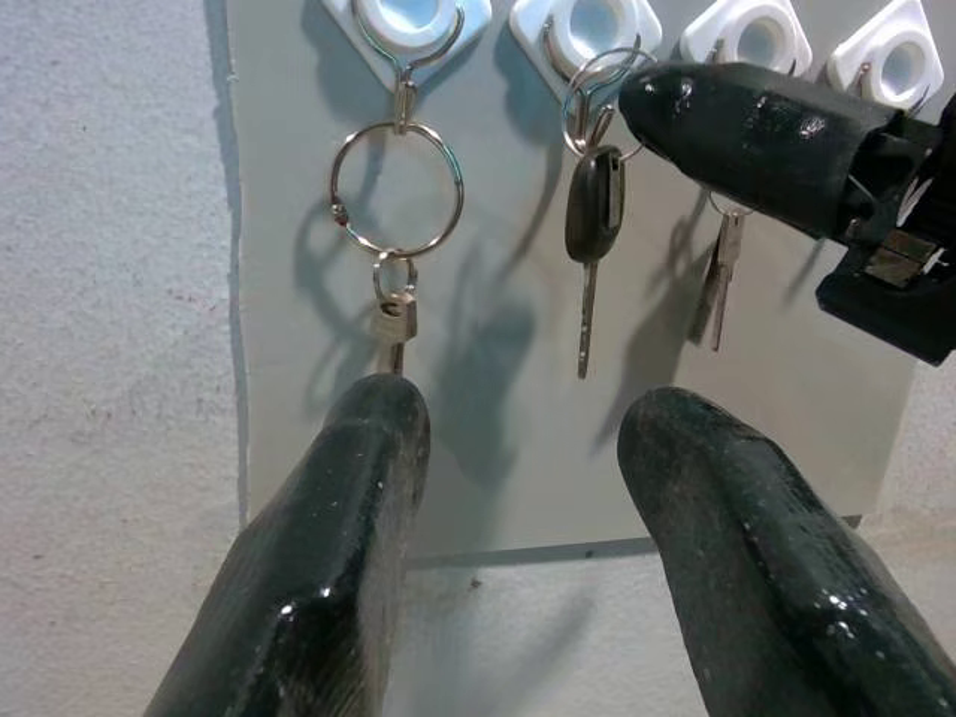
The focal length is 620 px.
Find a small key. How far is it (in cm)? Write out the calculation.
Pixel: (396, 314)
Edge pixels: (372, 333), (416, 333)
Size in pixels = 416 - 372 = 44 px
True size ≈ 1.4 cm
Distance from the camera = focal length · true size / size in pixels = 620 · 1.4 / 44 = 19.7 cm
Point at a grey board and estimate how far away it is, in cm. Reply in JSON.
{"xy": [523, 477], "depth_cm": 24.0}
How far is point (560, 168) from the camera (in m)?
0.21
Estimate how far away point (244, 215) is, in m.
0.18
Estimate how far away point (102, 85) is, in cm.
16.5
